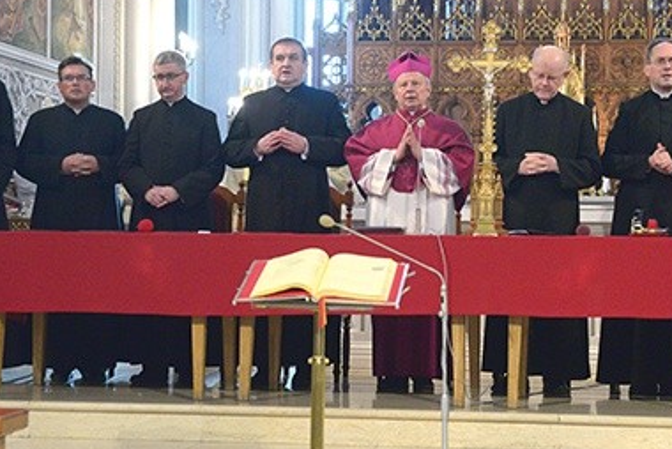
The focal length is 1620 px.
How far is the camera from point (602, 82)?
755 inches

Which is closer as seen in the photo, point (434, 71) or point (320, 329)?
point (320, 329)

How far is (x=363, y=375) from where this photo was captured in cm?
1019

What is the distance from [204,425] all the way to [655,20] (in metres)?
13.1

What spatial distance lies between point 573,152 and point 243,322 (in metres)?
2.18

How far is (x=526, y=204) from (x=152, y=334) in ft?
7.19

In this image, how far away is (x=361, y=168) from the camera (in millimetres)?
8771

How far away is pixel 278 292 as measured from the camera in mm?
5398

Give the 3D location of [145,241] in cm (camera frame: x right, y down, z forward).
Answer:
(-95, 8, 806)

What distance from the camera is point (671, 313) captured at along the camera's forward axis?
771cm

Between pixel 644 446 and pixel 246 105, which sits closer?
pixel 644 446

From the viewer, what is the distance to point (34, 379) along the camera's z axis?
8644mm

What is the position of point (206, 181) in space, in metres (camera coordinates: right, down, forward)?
(-0.72, -0.24, 8.94)

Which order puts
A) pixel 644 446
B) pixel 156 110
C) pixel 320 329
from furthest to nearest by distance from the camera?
1. pixel 156 110
2. pixel 644 446
3. pixel 320 329

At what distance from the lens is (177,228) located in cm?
907

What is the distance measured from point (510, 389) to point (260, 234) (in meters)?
1.44

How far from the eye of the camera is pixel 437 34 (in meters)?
19.9

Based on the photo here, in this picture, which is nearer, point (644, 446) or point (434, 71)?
point (644, 446)

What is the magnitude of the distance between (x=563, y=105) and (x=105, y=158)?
8.51 ft

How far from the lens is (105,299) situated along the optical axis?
8083mm

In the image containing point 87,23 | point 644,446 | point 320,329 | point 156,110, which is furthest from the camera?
point 87,23

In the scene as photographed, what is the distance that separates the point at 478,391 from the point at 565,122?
1577 mm

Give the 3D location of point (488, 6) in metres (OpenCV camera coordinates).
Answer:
(1.92, -2.74, 20.26)
